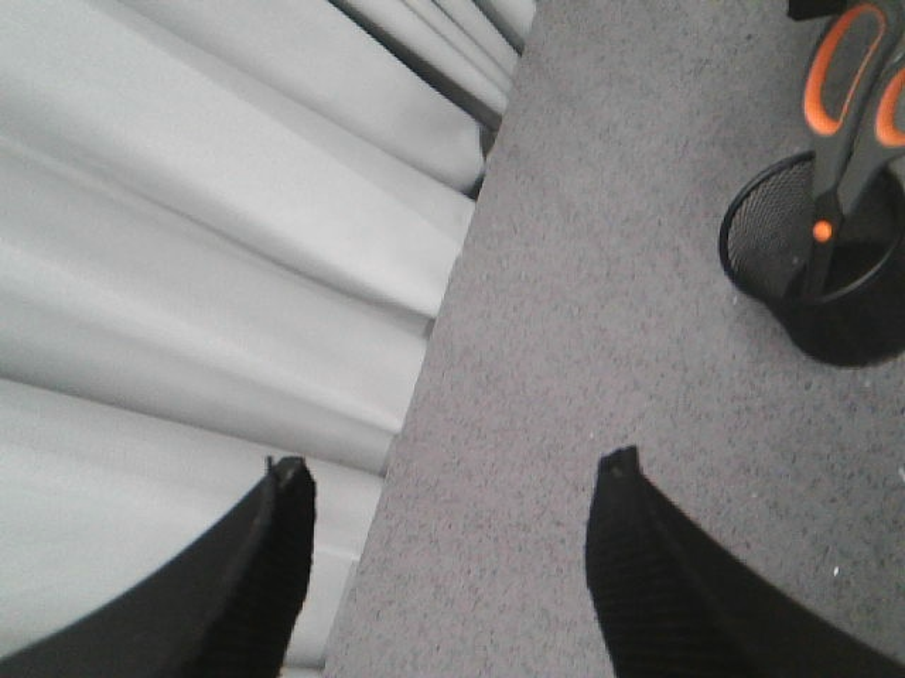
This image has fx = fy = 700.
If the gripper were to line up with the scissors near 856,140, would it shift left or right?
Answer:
right
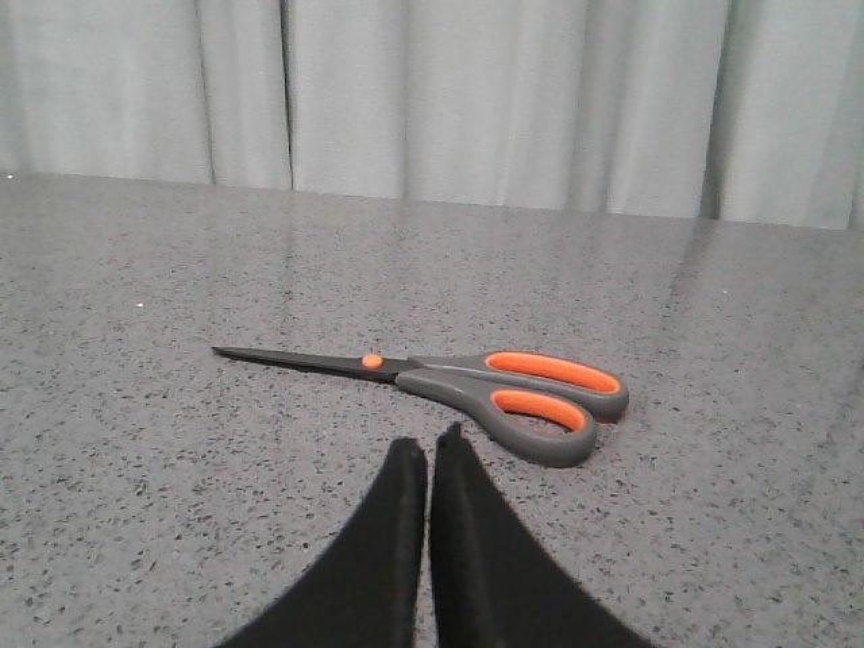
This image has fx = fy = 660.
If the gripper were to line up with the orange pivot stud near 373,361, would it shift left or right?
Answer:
left
